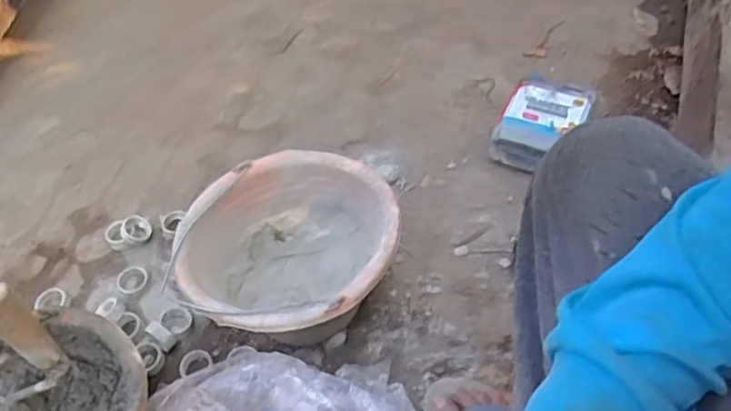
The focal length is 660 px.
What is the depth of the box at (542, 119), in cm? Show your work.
Opposite edges: (564, 84), (519, 169)
Actual size ≈ 15.1 cm
Size in the image = √((564 − 519)² + (169 − 84)²) = 96 px
Depth = focal length × actual size / size in the image = 660 × 15.1 / 96 = 103.8 cm
